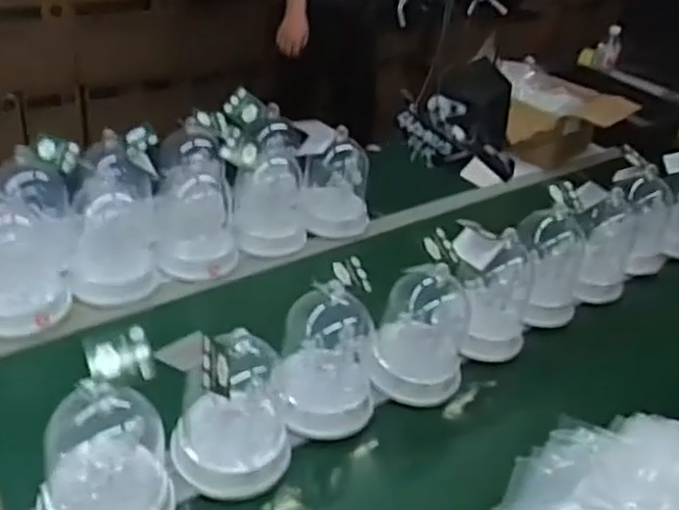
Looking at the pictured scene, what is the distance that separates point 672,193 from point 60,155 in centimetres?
121.7

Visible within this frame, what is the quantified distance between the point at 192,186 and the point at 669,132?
143.0cm

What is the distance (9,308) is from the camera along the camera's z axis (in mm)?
1099

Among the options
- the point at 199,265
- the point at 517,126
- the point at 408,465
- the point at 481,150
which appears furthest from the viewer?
the point at 517,126

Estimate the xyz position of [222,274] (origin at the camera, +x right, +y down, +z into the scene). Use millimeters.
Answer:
(-218, 37, 1364)

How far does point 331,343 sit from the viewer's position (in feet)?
3.259

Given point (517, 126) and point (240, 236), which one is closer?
point (240, 236)

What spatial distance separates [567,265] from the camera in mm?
1294

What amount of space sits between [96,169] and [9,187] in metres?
0.142

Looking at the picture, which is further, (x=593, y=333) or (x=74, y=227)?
(x=593, y=333)

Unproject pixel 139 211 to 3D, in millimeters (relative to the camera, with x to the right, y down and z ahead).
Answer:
(-354, -76, 1293)

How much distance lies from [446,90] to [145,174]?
70.5 cm

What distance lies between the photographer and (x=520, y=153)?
187.1 centimetres

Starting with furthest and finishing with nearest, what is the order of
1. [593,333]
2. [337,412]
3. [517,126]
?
[517,126] > [593,333] > [337,412]

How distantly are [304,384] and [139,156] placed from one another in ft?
1.784

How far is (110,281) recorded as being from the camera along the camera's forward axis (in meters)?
1.201

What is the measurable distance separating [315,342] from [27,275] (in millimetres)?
483

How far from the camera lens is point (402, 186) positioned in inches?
74.06

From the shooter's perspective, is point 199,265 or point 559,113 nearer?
point 199,265

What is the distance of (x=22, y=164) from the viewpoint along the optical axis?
47.96 inches

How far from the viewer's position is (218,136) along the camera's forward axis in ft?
4.607

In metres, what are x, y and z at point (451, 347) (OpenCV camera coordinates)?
(0.172, 0.142, 1.122)

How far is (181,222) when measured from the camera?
1.282 m
